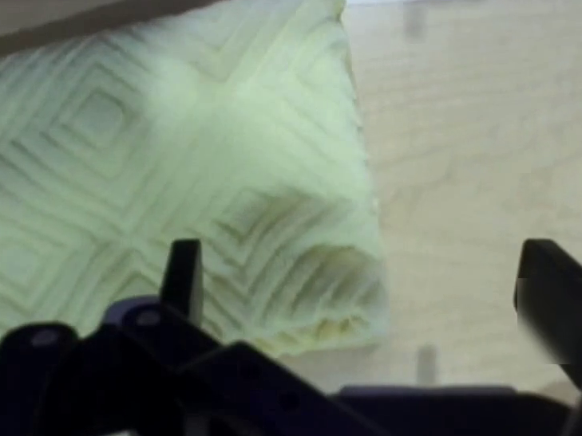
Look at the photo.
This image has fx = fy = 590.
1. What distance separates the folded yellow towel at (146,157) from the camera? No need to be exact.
26 centimeters.
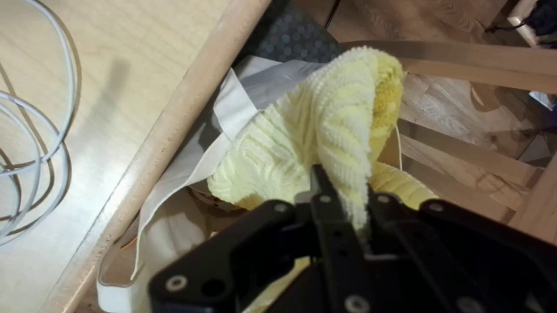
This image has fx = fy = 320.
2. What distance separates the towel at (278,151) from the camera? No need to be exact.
18 centimeters.
